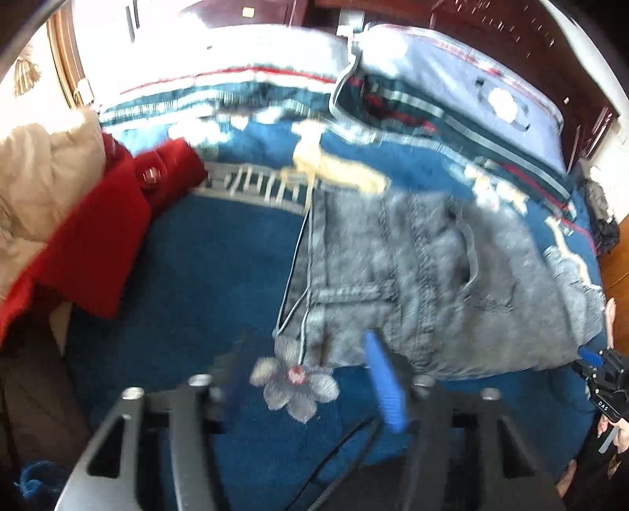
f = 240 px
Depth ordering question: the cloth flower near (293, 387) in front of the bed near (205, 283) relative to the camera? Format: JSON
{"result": true}
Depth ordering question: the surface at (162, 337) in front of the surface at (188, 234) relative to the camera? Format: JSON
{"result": true}
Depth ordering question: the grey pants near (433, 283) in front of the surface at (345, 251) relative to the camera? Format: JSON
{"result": true}
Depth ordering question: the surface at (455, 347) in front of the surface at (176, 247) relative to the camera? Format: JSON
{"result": true}
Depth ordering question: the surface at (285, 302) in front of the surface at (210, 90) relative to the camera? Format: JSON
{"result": true}
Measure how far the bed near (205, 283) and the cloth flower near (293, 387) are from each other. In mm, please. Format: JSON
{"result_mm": 130}
